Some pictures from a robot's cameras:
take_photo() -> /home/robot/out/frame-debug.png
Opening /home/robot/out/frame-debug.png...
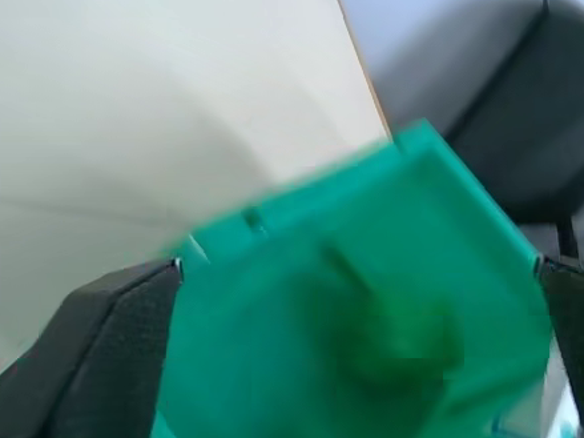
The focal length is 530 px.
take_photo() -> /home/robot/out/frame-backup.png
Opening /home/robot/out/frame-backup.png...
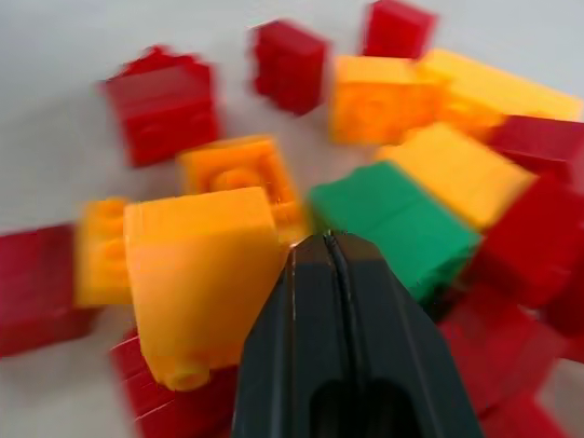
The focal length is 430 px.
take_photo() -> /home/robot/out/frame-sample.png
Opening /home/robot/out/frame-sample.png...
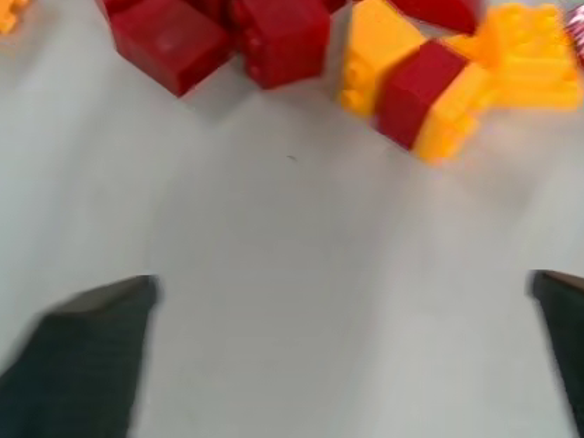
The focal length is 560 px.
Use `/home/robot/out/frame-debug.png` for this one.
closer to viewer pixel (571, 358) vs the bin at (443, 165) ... Pixel (571, 358).
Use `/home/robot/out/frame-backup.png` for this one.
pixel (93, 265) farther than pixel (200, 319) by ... 1 inch.
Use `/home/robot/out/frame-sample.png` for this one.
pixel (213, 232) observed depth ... 8 inches.
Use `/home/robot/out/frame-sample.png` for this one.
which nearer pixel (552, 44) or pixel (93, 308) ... Pixel (93, 308).
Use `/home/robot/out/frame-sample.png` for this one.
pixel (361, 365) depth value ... 7 inches.
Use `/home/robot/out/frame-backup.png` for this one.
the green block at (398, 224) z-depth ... 5 inches.
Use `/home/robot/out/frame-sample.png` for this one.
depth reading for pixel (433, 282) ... 8 inches.
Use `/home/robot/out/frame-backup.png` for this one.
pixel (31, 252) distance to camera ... 5 inches.
